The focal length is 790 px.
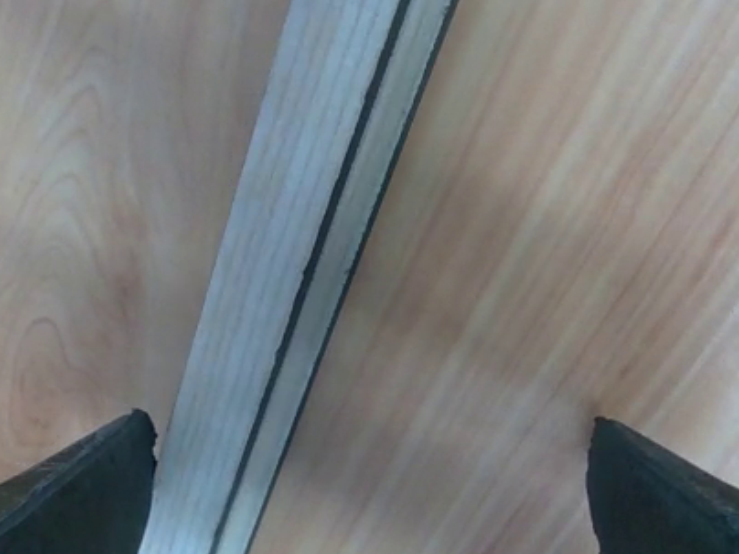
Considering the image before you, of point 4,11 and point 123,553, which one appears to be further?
point 4,11

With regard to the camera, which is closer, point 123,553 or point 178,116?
point 123,553

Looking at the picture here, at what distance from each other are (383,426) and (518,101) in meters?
0.07

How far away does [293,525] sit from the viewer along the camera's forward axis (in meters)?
0.17

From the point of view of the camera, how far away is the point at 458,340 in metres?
0.15

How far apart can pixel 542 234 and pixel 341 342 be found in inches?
1.72

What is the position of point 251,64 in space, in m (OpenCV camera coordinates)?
(-0.020, -0.037, 0.141)

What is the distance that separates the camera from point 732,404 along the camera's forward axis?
14.1 cm

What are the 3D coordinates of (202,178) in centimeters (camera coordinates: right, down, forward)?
(-3.1, -1.8, 15.0)

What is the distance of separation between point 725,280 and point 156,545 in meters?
0.14

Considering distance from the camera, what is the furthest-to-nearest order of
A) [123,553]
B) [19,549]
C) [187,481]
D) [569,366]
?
[187,481]
[569,366]
[123,553]
[19,549]

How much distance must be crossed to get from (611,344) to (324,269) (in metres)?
0.06

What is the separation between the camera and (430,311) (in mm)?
148

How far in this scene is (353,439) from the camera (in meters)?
0.16

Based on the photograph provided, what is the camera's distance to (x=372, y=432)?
0.524 ft

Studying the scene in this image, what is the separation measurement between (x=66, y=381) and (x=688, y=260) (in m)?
0.13

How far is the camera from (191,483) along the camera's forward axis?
0.17m

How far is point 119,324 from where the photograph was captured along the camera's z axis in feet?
0.54

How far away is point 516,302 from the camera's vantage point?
14.4 cm

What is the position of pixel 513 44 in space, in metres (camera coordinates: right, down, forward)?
(0.023, -0.037, 0.130)

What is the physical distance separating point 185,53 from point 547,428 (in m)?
0.10

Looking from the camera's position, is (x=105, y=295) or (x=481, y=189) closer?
(x=481, y=189)

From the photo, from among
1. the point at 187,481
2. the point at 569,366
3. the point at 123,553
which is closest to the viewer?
the point at 123,553
